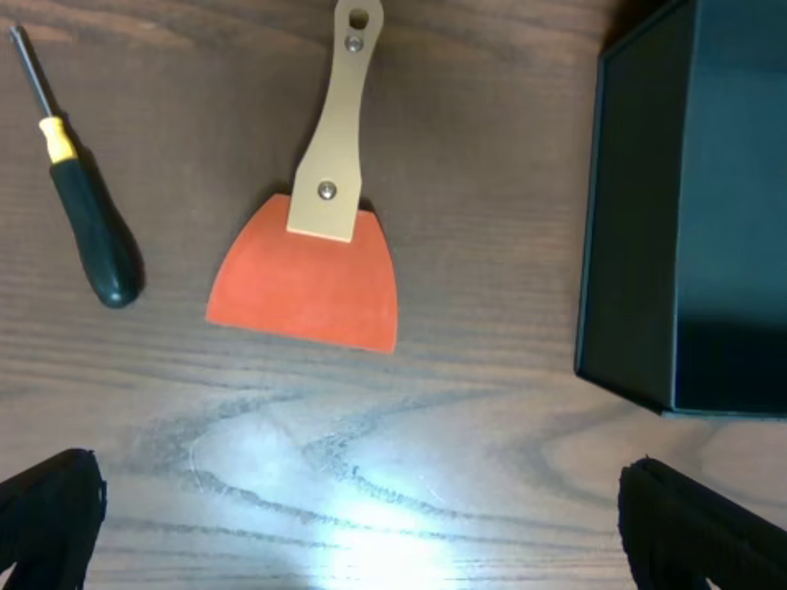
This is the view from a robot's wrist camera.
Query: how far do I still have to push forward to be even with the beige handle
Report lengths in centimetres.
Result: about 20 centimeters
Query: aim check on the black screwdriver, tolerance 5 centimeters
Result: no
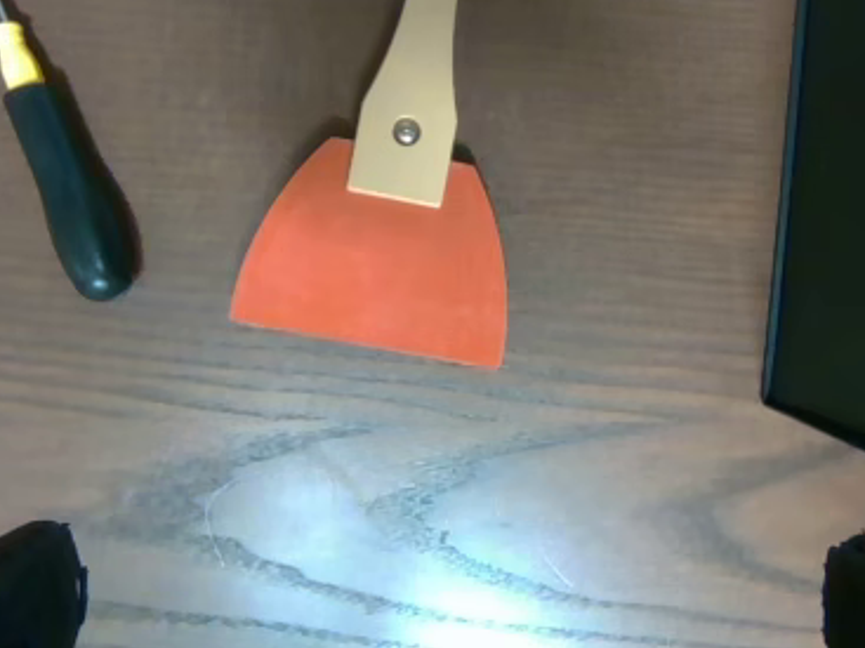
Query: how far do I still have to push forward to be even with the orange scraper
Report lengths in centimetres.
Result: about 18 centimeters
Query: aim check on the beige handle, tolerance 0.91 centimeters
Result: no
